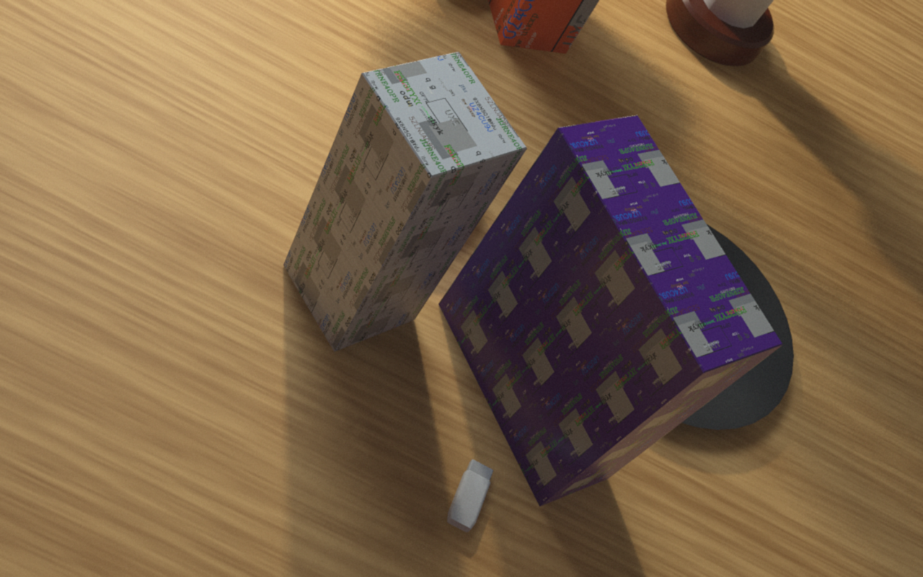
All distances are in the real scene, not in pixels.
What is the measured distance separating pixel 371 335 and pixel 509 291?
0.110 meters

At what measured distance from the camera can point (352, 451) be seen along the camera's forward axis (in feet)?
2.168

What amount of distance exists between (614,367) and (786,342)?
1.029ft

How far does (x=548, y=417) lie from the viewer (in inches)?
25.88

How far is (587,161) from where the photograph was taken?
579mm

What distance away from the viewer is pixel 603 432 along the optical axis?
610 millimetres

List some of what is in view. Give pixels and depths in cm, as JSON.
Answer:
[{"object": "plug", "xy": [469, 496], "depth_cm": 66.4}]

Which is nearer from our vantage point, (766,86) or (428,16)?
(428,16)

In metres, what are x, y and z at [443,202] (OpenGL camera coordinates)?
(-0.010, 0.050, -0.574)

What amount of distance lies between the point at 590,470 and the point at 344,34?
1.456 feet

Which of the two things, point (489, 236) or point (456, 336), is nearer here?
point (489, 236)

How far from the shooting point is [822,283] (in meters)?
0.921

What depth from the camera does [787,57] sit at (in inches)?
43.22

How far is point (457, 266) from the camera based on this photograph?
0.775 m

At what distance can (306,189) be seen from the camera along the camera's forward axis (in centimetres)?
76.0

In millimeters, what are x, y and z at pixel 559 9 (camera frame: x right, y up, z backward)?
(90, 254, -905)

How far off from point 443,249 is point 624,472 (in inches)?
8.90

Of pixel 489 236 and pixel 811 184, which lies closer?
pixel 489 236
